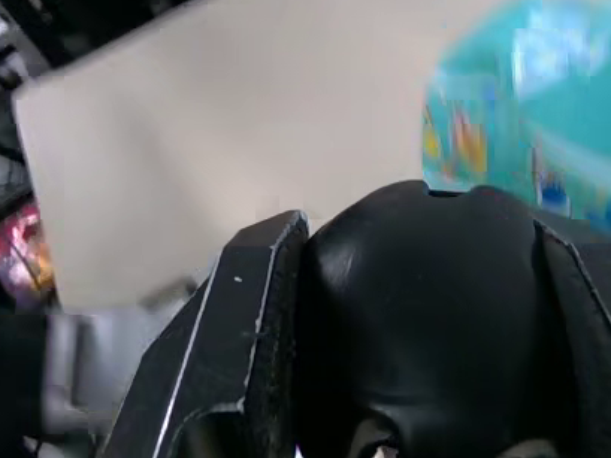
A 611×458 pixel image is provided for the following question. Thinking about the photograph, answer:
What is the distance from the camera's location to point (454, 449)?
6.5 cm

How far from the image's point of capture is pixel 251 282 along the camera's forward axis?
0.235ft

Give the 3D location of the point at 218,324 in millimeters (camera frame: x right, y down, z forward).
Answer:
(-9, 11, 67)

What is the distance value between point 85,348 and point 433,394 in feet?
0.868

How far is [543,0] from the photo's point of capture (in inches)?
10.50

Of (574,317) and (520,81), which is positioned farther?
(520,81)

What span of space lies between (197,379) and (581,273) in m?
0.046

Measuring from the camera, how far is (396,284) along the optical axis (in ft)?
0.241

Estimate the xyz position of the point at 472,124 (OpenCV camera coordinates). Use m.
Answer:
(0.081, -0.051, 0.274)

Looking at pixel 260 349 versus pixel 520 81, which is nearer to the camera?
pixel 260 349

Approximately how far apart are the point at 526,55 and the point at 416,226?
207 mm

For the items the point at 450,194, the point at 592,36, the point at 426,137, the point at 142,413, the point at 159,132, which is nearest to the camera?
the point at 142,413

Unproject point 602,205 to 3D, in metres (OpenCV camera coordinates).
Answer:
(0.127, -0.010, 0.236)

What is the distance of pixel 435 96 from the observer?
1.007ft

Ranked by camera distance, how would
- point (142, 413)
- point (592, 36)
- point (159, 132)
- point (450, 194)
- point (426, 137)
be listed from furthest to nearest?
point (159, 132), point (426, 137), point (592, 36), point (450, 194), point (142, 413)

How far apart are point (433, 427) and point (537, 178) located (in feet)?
0.690

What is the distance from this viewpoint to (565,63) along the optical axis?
239 millimetres

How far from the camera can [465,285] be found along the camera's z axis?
72 millimetres

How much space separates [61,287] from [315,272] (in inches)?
17.73

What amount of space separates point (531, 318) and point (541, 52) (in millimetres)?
212

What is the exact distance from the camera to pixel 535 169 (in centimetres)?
25.0

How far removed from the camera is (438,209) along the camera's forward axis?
0.269 ft

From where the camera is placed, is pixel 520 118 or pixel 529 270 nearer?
pixel 529 270
